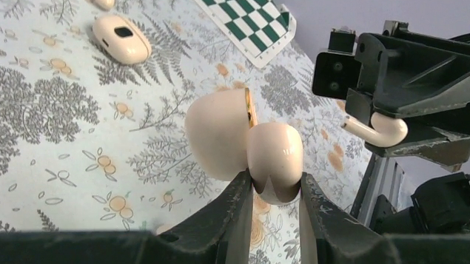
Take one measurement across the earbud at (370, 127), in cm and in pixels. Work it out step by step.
Real size ~ 3.0 cm
Edges: (344, 120), (405, 137)
Size in the image = sqrt((405 - 344)**2 + (137 - 120)**2) = 63 px
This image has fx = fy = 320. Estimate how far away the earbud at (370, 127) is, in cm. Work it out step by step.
Distance = focal length * real size / size in the image = 320 * 3.0 / 63 = 15.2 cm
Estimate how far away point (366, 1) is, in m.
0.691
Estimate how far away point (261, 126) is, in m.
0.119
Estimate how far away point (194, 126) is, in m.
0.126
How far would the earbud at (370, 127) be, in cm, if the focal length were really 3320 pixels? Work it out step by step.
Distance = focal length * real size / size in the image = 3320 * 3.0 / 63 = 158.1 cm
